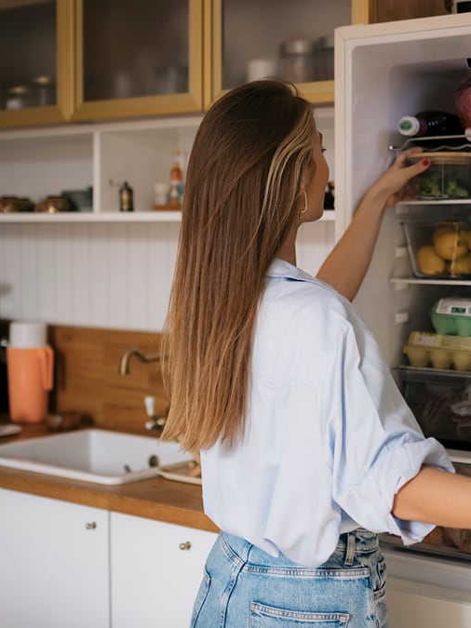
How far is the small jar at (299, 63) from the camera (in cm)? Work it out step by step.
Edge pixels: (297, 37), (297, 83)
Real size across the view ~ 9.9 cm
Size in pixels = 83 - 37 = 46 px
Focal length ~ 1010 px
Depth = focal length * real size / size in pixels = 1010 * 9.9 / 46 = 217.4 cm
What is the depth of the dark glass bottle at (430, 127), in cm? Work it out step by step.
Edge pixels: (398, 134), (461, 120)
Real size across the view ~ 12.1 cm
Size in pixels = sqrt((461 - 398)**2 + (134 - 120)**2) = 65 px
Depth = focal length * real size / size in pixels = 1010 * 12.1 / 65 = 188.0 cm
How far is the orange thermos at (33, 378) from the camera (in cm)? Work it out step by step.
Edge pixels: (29, 321), (29, 424)
Real size across the view ~ 30.4 cm
Size in pixels = 424 - 321 = 103 px
Depth = focal length * real size / size in pixels = 1010 * 30.4 / 103 = 298.1 cm
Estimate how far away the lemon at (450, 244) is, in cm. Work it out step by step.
Edge pixels: (433, 245), (468, 245)
Real size across the view ~ 6.6 cm
Size in pixels = 468 - 433 = 35 px
Depth = focal length * real size / size in pixels = 1010 * 6.6 / 35 = 190.5 cm
